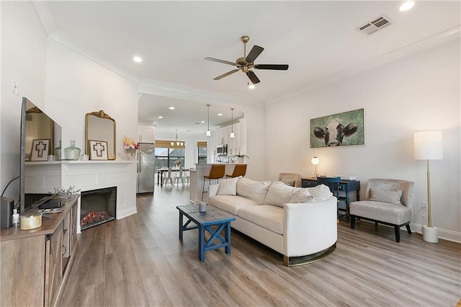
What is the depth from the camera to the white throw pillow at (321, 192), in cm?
274.8
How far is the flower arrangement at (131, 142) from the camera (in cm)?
436.7
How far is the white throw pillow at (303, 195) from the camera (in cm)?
266.6
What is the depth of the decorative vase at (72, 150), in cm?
327.5
